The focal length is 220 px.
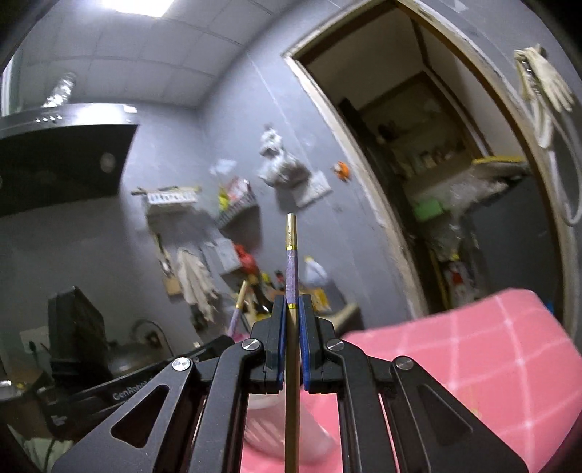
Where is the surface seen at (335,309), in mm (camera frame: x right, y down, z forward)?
(182, 258, 835)

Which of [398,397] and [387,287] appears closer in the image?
[398,397]

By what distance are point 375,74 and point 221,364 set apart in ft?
7.28

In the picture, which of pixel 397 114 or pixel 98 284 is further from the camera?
pixel 397 114

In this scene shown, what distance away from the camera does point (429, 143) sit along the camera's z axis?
157.2 centimetres

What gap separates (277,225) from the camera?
105.6 centimetres

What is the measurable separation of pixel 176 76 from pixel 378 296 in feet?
5.50

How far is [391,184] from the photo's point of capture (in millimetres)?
1436

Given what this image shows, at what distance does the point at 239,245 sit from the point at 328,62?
4.761ft

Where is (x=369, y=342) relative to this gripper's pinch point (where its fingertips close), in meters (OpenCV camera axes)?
(0.181, 0.189, 0.319)

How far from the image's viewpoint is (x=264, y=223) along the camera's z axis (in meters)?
1.11

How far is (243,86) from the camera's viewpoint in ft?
3.47

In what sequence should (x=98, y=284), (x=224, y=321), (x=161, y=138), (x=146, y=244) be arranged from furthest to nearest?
1. (x=161, y=138)
2. (x=224, y=321)
3. (x=146, y=244)
4. (x=98, y=284)

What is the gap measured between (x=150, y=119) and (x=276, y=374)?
1543mm

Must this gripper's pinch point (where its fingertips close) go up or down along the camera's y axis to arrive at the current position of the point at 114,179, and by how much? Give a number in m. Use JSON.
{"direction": "up", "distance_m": 0.301}

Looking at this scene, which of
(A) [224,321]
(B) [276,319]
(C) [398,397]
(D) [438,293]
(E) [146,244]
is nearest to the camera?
(C) [398,397]

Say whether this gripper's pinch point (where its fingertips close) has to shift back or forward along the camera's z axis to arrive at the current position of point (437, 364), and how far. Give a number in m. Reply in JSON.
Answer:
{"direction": "forward", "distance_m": 0.128}

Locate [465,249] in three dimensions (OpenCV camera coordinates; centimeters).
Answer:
(126.0, 4.4, 123.6)

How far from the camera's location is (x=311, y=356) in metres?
0.08

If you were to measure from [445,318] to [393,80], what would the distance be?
7.058 ft

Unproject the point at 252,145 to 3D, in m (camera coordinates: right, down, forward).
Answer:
(-0.186, -0.506, 1.074)

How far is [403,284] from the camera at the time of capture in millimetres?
745

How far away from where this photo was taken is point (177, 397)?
5.1 centimetres

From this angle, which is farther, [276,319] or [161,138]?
[161,138]

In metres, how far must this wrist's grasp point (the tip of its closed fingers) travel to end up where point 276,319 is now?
0.03

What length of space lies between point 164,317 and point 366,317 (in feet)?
2.76

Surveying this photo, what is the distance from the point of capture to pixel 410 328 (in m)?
0.41
